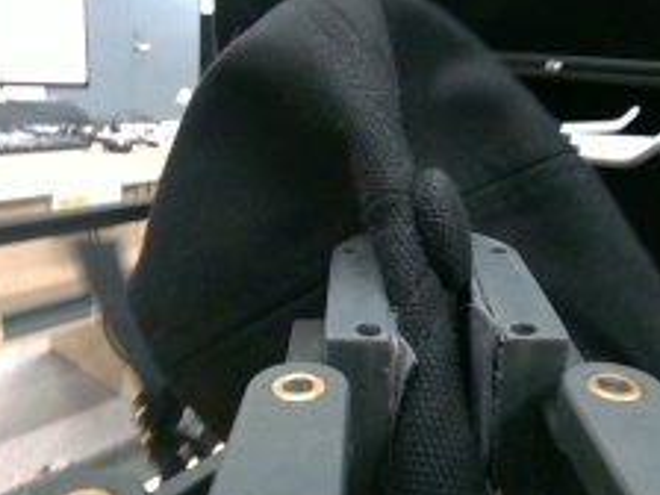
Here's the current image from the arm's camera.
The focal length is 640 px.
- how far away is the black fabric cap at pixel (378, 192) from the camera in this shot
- Approximately 0.3ft
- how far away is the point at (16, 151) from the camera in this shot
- Approximately 5.2ft
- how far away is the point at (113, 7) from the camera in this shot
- Approximately 15.0ft
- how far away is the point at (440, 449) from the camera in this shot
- Approximately 0.3ft
